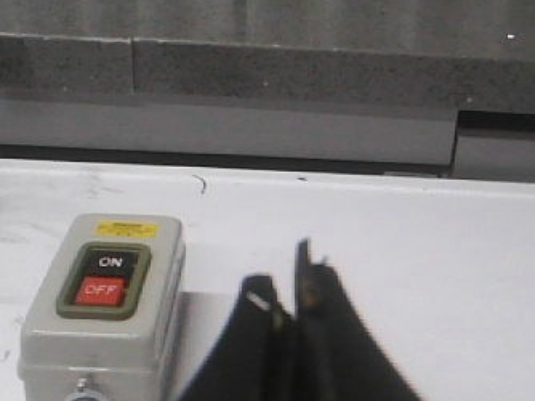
gap fingertips the grey switch box located at column 101, row 319 (m) = 0.23
